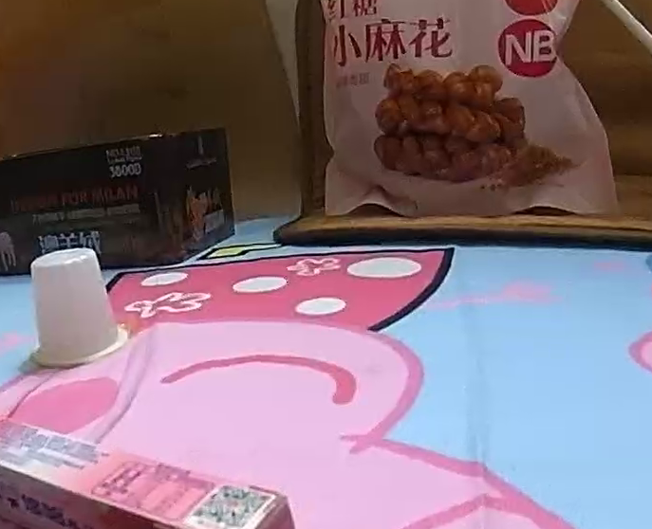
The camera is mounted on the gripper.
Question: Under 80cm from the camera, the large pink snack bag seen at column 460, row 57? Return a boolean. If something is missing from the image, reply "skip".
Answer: True

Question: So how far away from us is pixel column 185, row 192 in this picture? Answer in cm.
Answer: Approximately 46.1cm.

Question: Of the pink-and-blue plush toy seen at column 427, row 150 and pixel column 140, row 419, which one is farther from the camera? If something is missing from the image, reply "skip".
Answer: skip

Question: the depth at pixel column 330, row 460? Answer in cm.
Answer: Approximately 20.4cm.

